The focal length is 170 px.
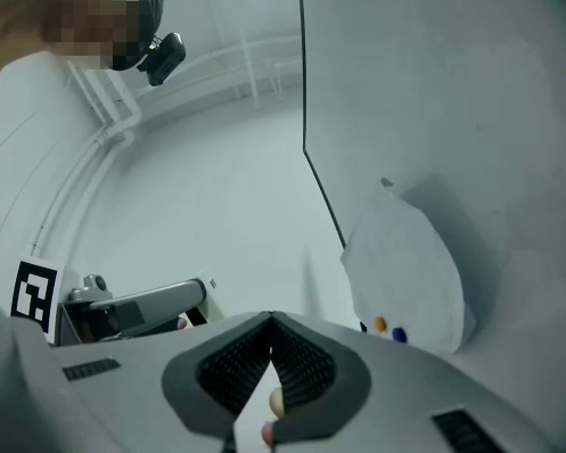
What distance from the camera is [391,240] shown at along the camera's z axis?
0.651ft

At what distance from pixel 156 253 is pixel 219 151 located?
933 mm

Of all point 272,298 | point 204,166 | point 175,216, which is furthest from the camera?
point 204,166

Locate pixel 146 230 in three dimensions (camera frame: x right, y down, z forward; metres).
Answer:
(-0.925, 0.026, 0.967)

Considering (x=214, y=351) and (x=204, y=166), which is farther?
(x=204, y=166)

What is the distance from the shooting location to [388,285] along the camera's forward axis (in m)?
0.23

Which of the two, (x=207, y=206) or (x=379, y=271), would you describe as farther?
(x=207, y=206)

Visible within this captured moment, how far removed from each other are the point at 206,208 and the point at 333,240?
0.76 meters

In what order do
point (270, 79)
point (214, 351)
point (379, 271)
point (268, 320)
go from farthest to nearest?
point (270, 79) → point (379, 271) → point (268, 320) → point (214, 351)

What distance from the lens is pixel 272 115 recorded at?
61.43 inches

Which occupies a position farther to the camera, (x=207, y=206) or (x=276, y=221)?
(x=207, y=206)

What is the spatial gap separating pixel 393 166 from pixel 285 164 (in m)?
1.00

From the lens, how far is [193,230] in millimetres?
924

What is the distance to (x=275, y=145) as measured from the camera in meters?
1.27

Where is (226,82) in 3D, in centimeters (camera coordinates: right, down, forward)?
(-63.6, -170.3, 160.8)

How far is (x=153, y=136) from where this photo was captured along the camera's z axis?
1.79 m

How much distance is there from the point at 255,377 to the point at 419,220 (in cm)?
17.6

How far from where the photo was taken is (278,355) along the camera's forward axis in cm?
9.2

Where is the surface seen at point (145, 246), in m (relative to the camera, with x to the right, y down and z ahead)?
(-0.877, 0.128, 0.902)

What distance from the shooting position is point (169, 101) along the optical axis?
156.8cm

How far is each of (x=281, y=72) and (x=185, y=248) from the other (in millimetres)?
2088

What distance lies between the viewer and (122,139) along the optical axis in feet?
4.07

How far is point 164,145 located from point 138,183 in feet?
1.97
